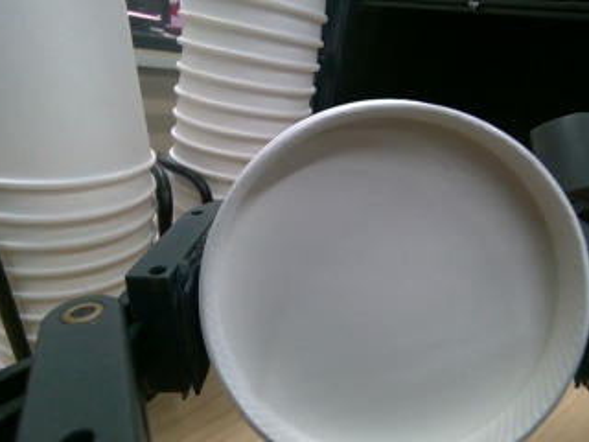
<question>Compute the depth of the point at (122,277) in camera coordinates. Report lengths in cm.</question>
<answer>~21.2 centimetres</answer>
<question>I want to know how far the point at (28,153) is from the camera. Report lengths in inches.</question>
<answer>~6.7 inches</answer>
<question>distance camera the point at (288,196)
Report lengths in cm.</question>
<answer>~8.0 centimetres</answer>
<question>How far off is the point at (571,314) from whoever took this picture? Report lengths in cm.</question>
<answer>~7.1 centimetres</answer>
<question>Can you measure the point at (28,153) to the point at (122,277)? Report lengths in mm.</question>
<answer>~72 millimetres</answer>
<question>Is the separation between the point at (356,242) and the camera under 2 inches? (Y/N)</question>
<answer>N</answer>
